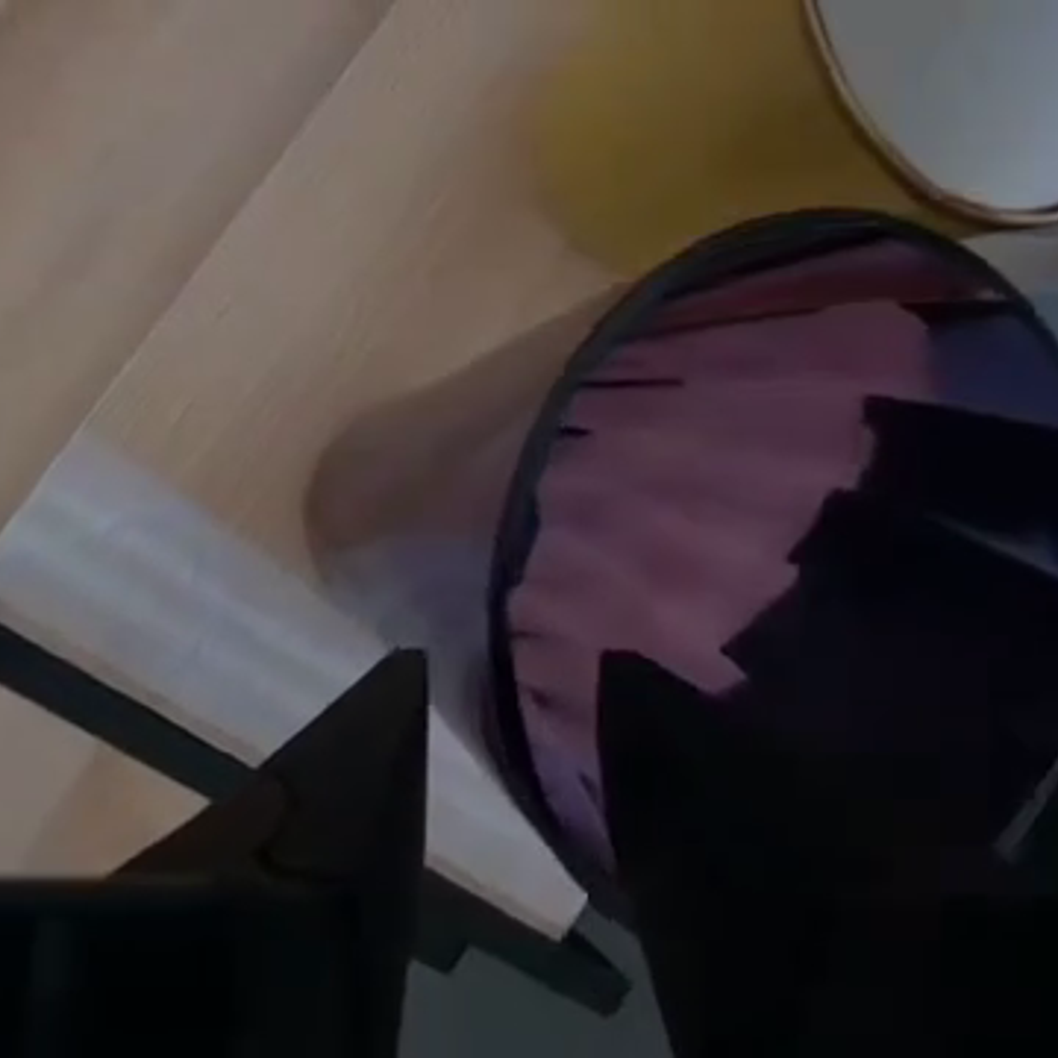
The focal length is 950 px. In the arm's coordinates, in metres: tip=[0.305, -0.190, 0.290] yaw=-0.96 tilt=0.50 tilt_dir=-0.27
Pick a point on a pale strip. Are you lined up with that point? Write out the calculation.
Pale strip: pixel (218, 636)
Spot straight below the gripper: (245, 589)
Gap right in the image ≈ -0.007 m
Gap up in the image ≈ -0.011 m
Image right, in the arm's axes = (cos(yaw), sin(yaw)) = (cos(-0.96), sin(-0.96)) = (0.574, -0.819)
Image up, in the arm's axes = (-sin(yaw), cos(yaw)) = (0.819, 0.574)
Move = gap right × image right + gap up × image up = -0.007 × (0.574, -0.819) + (-0.011) × (0.819, 0.574) = (-0.013, -0.001) m
New position = tip + move = (0.305, -0.190) + (-0.013, -0.001) = (0.292, -0.191) m
Length of the move = √((-0.013)² + (-0.001)²) = 0.013 m
Lined up (within 0.02 m)? 0.013 < 0.02, so yes
